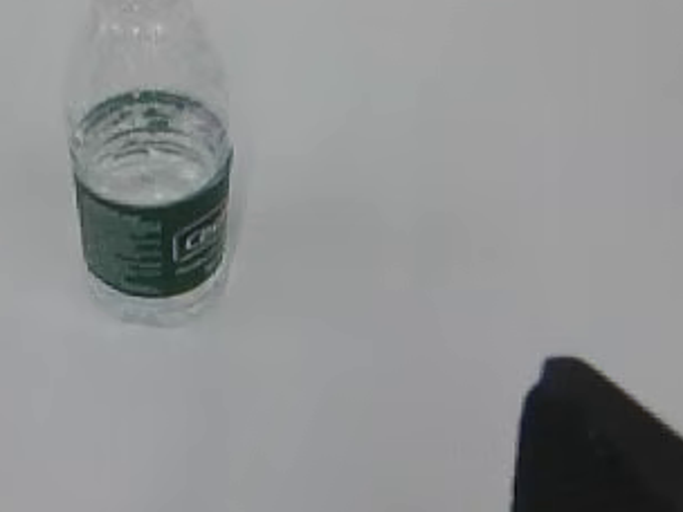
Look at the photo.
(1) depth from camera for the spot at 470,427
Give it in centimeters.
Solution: 43.5 centimeters
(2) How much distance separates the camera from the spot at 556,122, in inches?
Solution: 21.3 inches
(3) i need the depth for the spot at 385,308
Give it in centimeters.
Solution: 46.5 centimeters
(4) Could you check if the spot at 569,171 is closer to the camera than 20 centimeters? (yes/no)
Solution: No
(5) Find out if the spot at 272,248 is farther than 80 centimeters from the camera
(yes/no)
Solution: No
